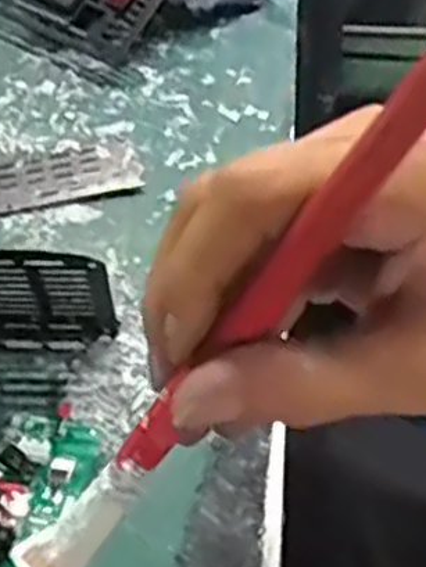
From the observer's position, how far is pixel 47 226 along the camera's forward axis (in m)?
0.41

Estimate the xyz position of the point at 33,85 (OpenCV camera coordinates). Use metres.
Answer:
(-0.096, -0.107, 0.473)

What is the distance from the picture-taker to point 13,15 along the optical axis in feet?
1.63

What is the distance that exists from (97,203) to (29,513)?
6.24 inches

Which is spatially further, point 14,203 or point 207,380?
point 14,203

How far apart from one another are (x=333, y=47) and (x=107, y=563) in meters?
0.52

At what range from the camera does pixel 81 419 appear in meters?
0.34

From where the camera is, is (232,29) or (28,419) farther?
(232,29)

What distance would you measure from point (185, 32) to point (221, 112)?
0.234 ft

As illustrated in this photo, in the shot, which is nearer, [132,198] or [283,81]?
[132,198]

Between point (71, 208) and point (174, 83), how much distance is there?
105mm

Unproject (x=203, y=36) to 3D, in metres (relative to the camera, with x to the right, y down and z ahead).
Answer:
(-0.006, -0.141, 0.504)

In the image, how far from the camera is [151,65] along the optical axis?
48.4cm

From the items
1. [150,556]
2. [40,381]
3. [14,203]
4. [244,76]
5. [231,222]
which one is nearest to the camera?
[231,222]

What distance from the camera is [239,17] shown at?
1.679 ft

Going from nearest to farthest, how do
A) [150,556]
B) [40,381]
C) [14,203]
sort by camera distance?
[150,556]
[40,381]
[14,203]

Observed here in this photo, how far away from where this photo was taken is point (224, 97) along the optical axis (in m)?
0.47

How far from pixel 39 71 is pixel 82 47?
27 millimetres

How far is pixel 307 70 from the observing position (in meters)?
0.74

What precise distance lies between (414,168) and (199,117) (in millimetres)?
276

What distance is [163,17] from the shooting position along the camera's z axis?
50.7 cm

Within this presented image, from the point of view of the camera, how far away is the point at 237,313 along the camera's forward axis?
0.674 feet

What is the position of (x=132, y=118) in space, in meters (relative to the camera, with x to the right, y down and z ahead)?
(-0.042, -0.086, 0.458)
